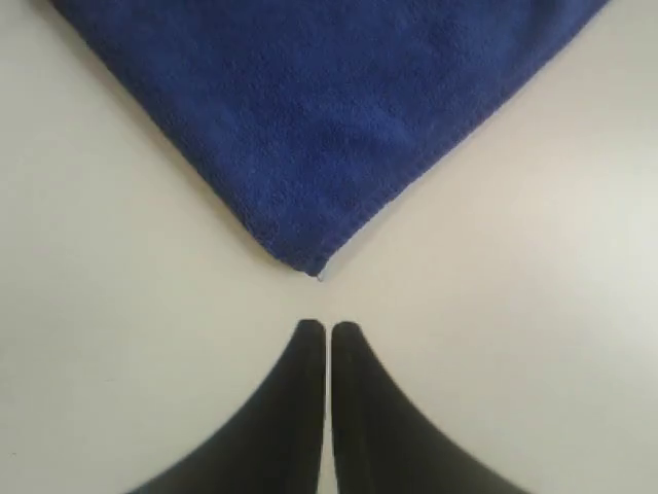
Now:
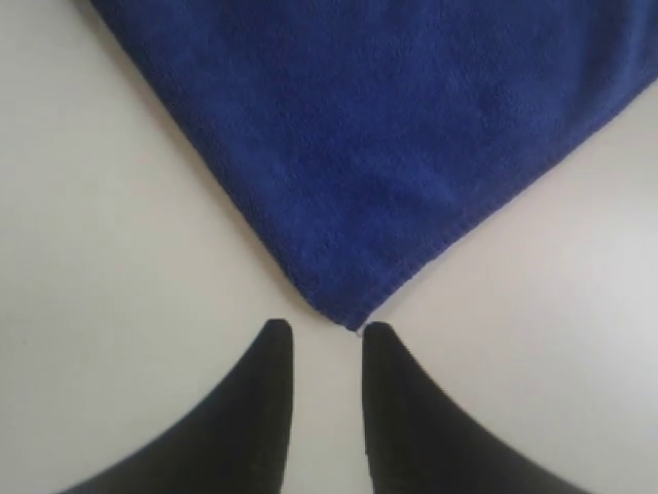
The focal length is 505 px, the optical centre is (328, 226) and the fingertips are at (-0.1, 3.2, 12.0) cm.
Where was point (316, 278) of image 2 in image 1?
[273, 226]
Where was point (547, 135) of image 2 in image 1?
[499, 68]
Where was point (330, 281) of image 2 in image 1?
[288, 228]
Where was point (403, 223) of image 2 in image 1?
[360, 167]
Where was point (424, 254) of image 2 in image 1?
[382, 196]
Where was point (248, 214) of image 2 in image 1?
[199, 167]
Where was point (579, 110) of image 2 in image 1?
[531, 40]
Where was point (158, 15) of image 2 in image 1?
out of view
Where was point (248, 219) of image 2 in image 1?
[200, 172]
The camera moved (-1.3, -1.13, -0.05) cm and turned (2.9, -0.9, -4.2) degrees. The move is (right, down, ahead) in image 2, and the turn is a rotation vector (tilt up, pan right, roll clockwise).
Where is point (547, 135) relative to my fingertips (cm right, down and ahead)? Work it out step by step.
In image 1: (499, 68)
Lens distortion: small
With the camera's turn undone = (499, 68) rotated by (-2.9, 0.9, 4.2) degrees = (516, 108)
Parallax in x = 516 - 547 = -31 px
Pixels from centre = 516 - 328 = 188 px
Depth = (focal length * move right - pixels from centre * move ahead) / parallax = (505 * (-1.3) - 188 * (-0.05)) / (-31) = (-656.5 - (-9.4)) / (-31) = -647.1 / (-31) = 20.9 cm
Right of the camera = (x - centre x) * depth / focal length = (547 - 328) * 20.9 / 505 = 9.1 cm
Down from the camera = (y - centre y) * depth / focal length = (135 - 226) * 20.9 / 505 = -3.8 cm
Offset = (right, down, depth) - fingertips = (9.1, -3.8, 20.9) - (-0.1, 3.2, 12.0) = (9.2, -7.0, 8.9) cm
Would the fingertips close on that exact spot? no
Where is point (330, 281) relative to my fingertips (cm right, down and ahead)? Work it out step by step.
In image 1: (288, 228)
Lens distortion: small
With the camera's turn undone = (288, 228) rotated by (-2.9, 0.9, 4.2) degrees = (295, 251)
Parallax in x = 295 - 330 = -35 px
Pixels from centre = 295 - 328 = -33 px
Depth = (focal length * move right - pixels from centre * move ahead) / parallax = (505 * (-1.3) - (-33) * (-0.05)) / (-35) = (-656.5 - 1.65) / (-35) = -658.15 / (-35) = 18.8 cm
Right of the camera = (x - centre x) * depth / focal length = (330 - 328) * 18.8 / 505 = 0.1 cm
Down from the camera = (y - centre y) * depth / focal length = (281 - 226) * 18.8 / 505 = 2.0 cm
Offset = (right, down, depth) - fingertips = (0.1, 2.0, 18.8) - (-0.1, 3.2, 12.0) = (0.2, -1.2, 6.8) cm
Would the fingertips close on that exact spot? no
